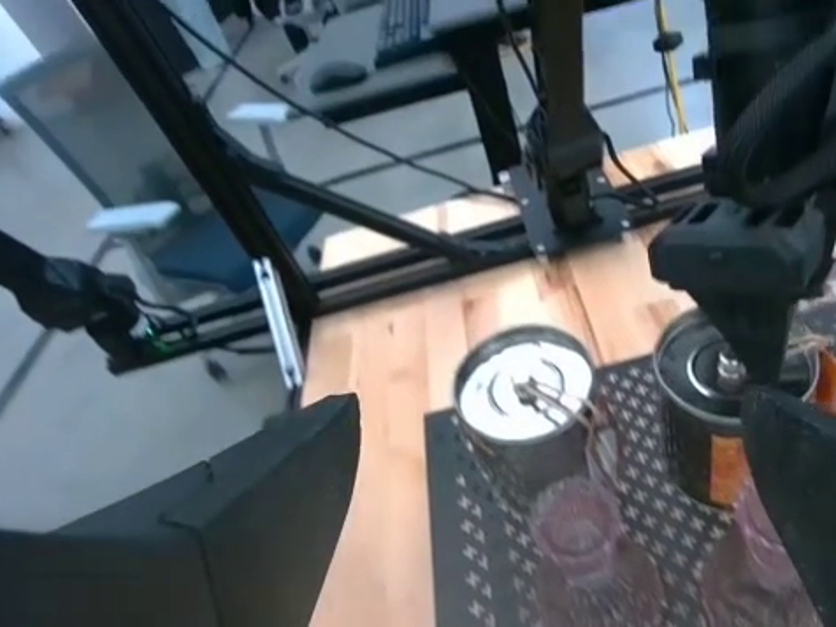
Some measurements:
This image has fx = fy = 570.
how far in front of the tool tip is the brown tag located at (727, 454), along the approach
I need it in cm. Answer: 13.9 cm
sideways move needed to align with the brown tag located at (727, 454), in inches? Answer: right by 3.9 in
